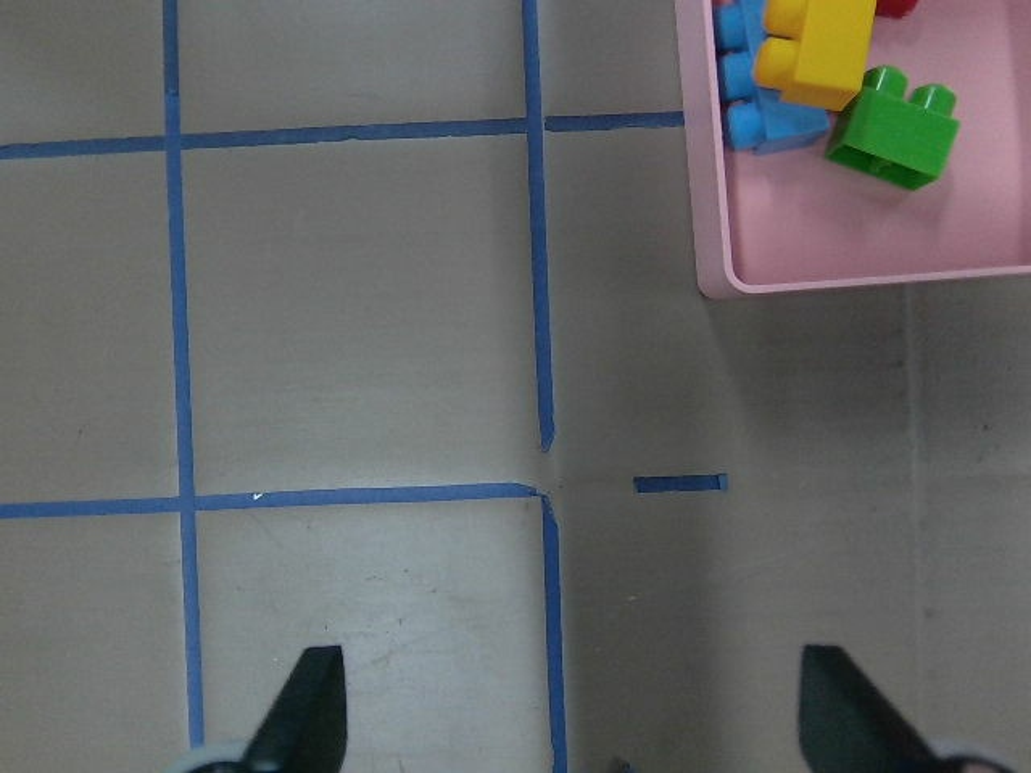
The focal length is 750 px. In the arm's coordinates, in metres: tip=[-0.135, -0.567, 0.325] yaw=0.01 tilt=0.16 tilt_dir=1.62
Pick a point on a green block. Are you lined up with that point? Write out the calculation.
Green block: pixel (893, 131)
Going straight down, the gripper lands at: (547, 499)
Offset right in the image ≈ 0.212 m
Offset up in the image ≈ 0.222 m
Image right, in the arm's axes = (cos(yaw), sin(yaw)) = (cos(0.01), sin(0.01)) = (1.000, 0.010)
Image up, in the arm's axes = (-sin(yaw), cos(yaw)) = (-0.010, 1.000)
Move = offset right × image right + offset up × image up = 0.212 × (1.000, 0.010) + 0.222 × (-0.010, 1.000) = (0.210, 0.224) m
New position = tip + move = (-0.135, -0.567) + (0.210, 0.224) = (0.075, -0.343) m
Distance to move = √(0.210² + 0.224²) = 0.307 m
Lined up (within 0.02 m)? 0.307 ≥ 0.02, so no
